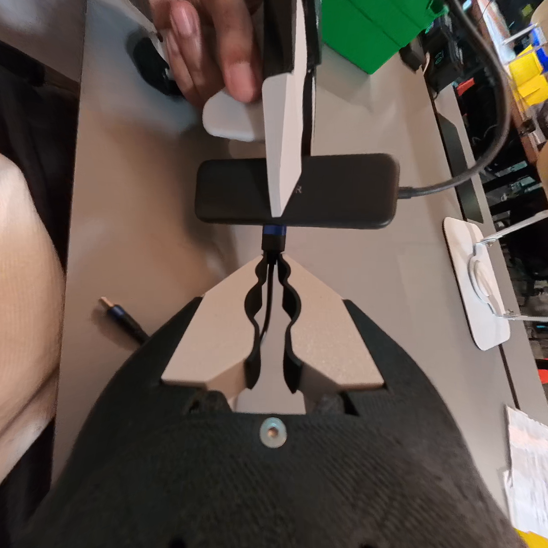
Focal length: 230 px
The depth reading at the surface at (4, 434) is 137 mm.
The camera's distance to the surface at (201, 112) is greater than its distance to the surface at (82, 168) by 53 mm.
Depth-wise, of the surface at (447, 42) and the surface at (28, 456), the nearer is the surface at (28, 456).
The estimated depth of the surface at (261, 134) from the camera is 124 mm.
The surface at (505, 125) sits 113 mm from the camera.
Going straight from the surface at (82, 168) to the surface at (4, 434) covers 166 mm.
